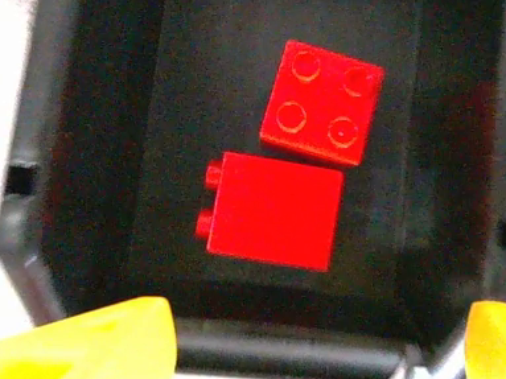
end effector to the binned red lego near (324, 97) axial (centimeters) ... 7.9
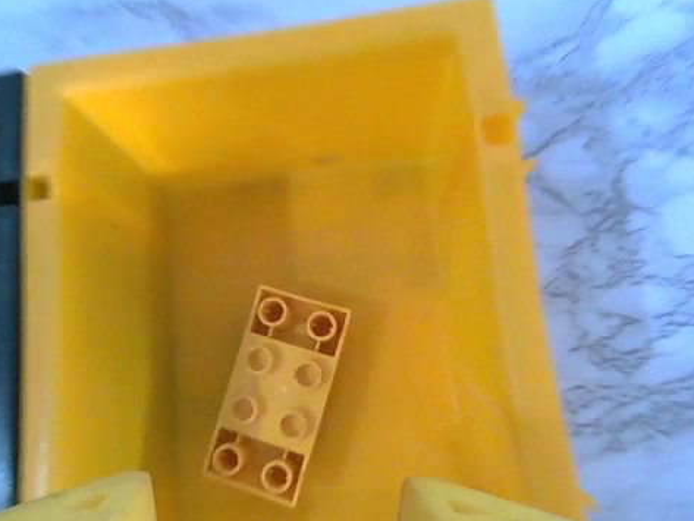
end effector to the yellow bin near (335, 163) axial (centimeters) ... 14.0
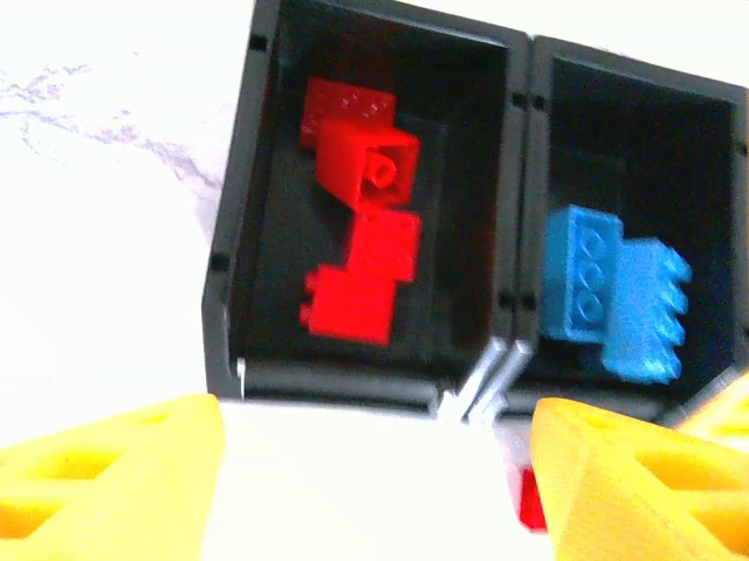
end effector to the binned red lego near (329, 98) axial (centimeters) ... 18.7
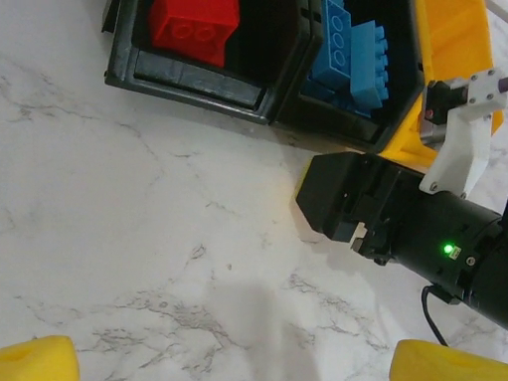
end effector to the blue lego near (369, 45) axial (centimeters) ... 28.3
